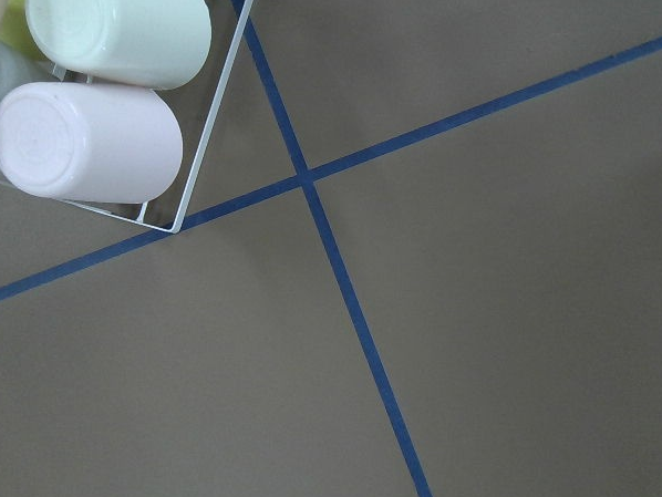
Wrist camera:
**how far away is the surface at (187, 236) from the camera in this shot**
16.3 inches.

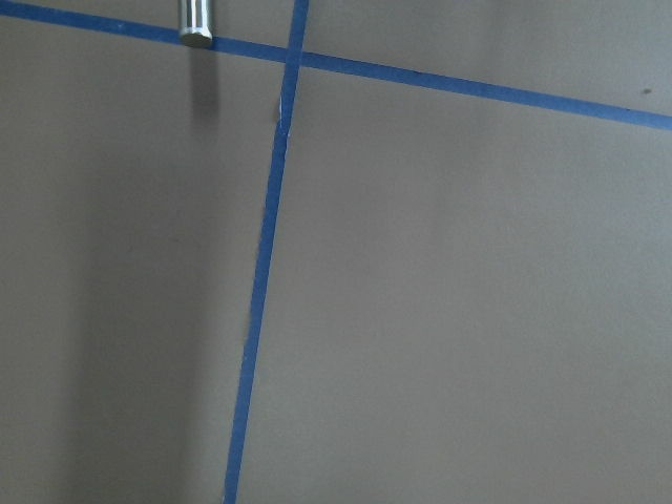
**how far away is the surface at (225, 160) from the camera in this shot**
13.3 inches.

